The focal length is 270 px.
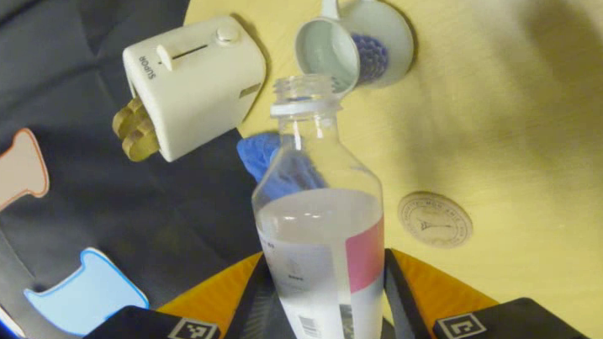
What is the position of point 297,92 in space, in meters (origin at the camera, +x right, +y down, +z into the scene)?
(-0.002, -0.034, 0.101)

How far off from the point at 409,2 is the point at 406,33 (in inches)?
1.26

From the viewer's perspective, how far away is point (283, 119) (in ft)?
0.35

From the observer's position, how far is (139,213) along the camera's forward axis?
0.41 metres

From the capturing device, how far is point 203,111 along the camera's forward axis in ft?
1.00

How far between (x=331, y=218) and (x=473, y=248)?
10.35 inches

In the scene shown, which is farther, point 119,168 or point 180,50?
point 119,168

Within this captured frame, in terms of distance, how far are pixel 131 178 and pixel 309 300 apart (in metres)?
0.43

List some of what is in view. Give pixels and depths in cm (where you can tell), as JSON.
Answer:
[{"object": "clear water bottle", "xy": [320, 237]}, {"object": "round coaster", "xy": [435, 219], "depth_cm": 27.4}, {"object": "white mug", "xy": [366, 52], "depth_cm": 14.9}]

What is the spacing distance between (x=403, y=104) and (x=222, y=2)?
12.52 inches

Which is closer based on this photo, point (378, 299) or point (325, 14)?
point (378, 299)

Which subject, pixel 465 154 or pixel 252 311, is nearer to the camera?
pixel 252 311

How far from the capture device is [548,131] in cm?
13.3

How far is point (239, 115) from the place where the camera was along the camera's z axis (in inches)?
16.21

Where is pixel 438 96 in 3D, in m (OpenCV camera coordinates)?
(0.113, -0.067, 0.192)

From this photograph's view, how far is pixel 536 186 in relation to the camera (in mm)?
163

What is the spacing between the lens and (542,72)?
4.50 inches

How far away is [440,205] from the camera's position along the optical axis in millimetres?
256
